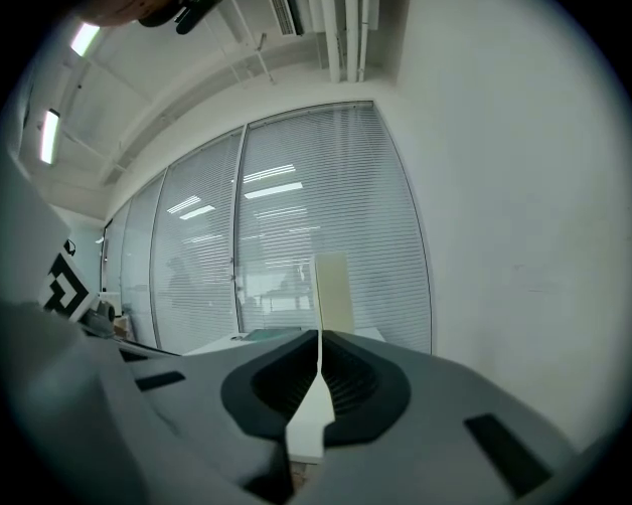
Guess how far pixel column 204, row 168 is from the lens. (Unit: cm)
112.1
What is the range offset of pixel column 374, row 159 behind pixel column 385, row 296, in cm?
12.8
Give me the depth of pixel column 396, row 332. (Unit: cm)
66.6
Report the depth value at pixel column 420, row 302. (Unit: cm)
66.7
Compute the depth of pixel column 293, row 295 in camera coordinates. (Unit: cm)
78.8
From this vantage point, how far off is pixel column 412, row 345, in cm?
63.8
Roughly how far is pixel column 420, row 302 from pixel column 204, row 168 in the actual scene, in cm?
191.7
